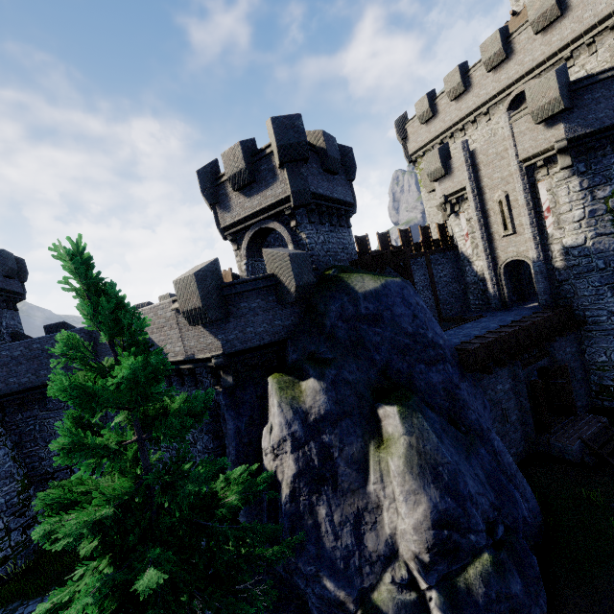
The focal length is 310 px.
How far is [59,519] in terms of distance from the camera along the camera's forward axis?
541cm

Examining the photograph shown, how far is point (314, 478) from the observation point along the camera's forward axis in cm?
924

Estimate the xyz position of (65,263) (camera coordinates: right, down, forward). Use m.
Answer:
(-4.79, -0.87, 6.10)

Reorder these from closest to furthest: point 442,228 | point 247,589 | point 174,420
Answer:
point 174,420 → point 247,589 → point 442,228

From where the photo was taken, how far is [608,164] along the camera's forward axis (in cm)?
1522

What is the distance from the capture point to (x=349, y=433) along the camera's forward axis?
31.7ft

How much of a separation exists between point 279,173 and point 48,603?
1429 centimetres

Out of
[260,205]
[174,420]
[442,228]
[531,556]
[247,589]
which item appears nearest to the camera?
[174,420]

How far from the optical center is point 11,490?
14758 mm

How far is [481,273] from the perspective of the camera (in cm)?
2117

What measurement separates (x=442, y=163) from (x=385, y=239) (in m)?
6.25

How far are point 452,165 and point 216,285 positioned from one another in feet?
60.4

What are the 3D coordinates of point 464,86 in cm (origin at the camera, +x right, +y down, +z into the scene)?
(1161, -1619, 2258)

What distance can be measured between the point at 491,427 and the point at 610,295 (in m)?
10.7

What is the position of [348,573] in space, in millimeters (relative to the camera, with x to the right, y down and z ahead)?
(1126, 7181, 8281)

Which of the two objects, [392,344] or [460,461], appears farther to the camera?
[392,344]

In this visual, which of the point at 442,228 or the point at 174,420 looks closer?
the point at 174,420

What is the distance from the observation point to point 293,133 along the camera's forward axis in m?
12.9

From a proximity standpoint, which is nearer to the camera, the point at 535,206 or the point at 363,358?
the point at 363,358

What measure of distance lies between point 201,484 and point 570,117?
71.2ft

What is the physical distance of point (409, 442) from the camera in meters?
9.07

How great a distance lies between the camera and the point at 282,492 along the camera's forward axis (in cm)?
923

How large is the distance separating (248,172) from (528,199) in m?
15.4
